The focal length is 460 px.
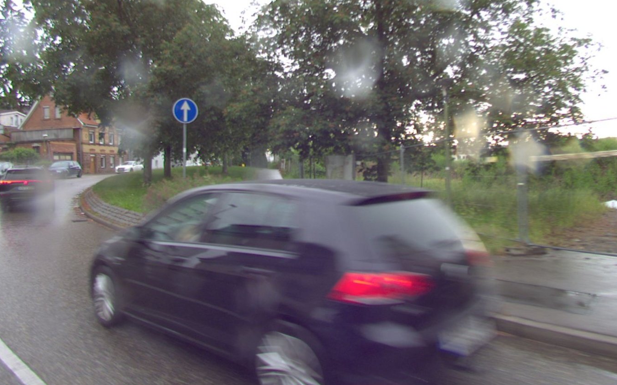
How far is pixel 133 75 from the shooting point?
59.9ft

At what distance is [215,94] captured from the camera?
18.3 metres

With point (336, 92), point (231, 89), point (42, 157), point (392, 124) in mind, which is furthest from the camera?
point (42, 157)

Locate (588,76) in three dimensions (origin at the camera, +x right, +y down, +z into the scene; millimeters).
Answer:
(9514, -3842, 15388)

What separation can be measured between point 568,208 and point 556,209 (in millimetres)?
554

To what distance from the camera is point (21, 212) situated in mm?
16777

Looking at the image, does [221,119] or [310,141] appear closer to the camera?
[310,141]

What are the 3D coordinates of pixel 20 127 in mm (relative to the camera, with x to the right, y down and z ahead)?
(-34317, -7504, 54147)

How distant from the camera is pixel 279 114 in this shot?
15.2 meters

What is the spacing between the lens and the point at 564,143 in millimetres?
14448

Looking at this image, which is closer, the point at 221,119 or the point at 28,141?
the point at 221,119

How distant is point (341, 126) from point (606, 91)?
9037mm

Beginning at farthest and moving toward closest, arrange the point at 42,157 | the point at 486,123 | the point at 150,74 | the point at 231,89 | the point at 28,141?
the point at 28,141, the point at 42,157, the point at 231,89, the point at 150,74, the point at 486,123

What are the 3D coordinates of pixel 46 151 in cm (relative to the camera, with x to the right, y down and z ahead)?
(-2761, -425, 4798)

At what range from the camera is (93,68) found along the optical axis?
18496 mm

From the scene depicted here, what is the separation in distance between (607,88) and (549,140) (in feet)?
8.90

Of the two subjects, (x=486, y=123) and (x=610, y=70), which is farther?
(x=610, y=70)

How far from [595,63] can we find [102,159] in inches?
2166

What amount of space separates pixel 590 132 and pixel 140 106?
15.7 metres

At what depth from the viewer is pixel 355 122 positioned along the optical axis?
14.1 meters

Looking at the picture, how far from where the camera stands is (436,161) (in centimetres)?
1423

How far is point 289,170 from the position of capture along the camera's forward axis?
133 ft

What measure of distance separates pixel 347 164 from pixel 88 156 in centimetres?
4823
